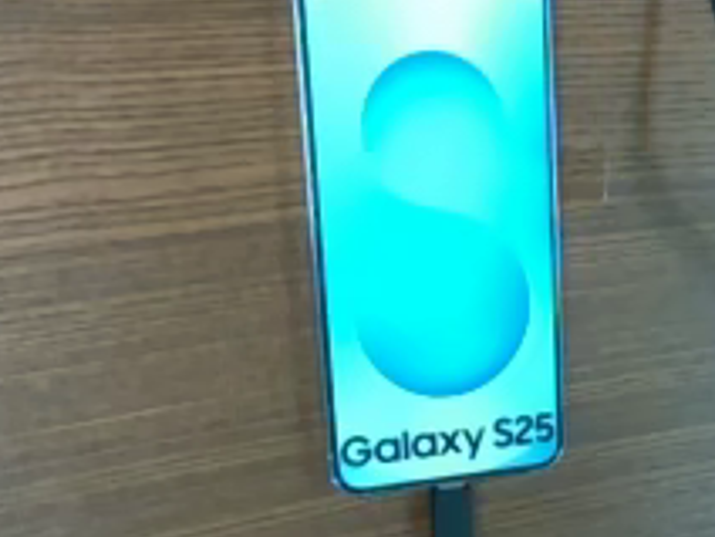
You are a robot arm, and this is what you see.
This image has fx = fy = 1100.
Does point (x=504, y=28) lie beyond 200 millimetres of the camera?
yes
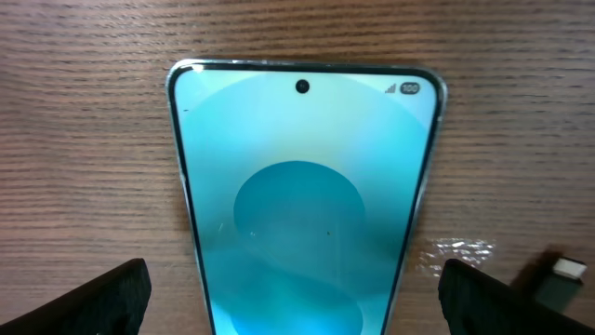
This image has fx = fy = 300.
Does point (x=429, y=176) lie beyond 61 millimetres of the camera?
yes
